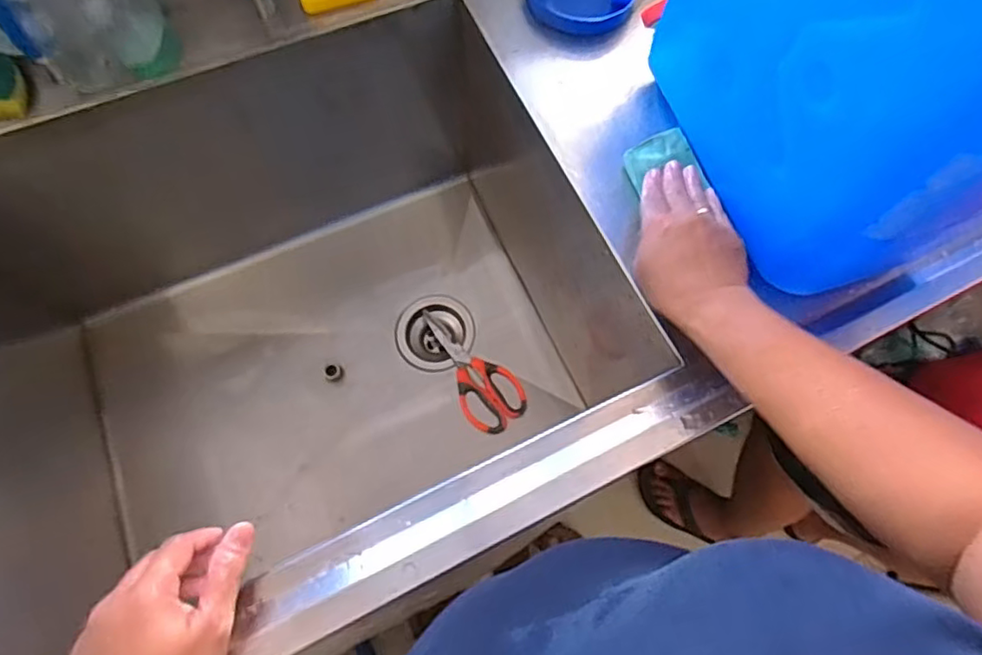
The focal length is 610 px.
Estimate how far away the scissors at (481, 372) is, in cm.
88.5
